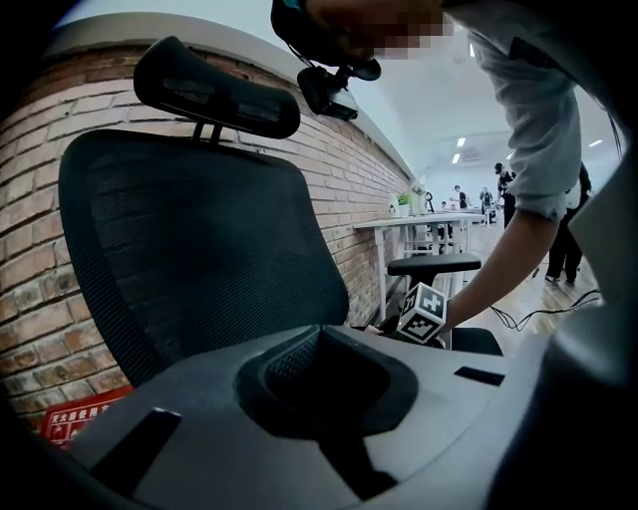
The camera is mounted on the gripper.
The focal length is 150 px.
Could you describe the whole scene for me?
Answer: A black mesh office chair with a headrest stands beside a light brick wall in a bright indoor room. On the right, a person with a rolled-up sleeve reaches down near a cube with black-and-white marker patterns. Farther back there are white tables, a green plant and several people standing around.
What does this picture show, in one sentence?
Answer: It shows a person reaching down beside a black mesh office chair next to a brick wall, with other people in the room behind.
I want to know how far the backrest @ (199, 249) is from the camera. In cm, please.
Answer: 18.9 centimetres
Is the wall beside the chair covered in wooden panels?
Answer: No, the wall beside the chair is brick.
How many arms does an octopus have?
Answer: An octopus has eight arms.
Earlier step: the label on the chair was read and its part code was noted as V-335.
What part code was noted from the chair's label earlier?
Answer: The part code noted earlier was V-335.
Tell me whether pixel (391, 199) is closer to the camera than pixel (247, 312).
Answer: no
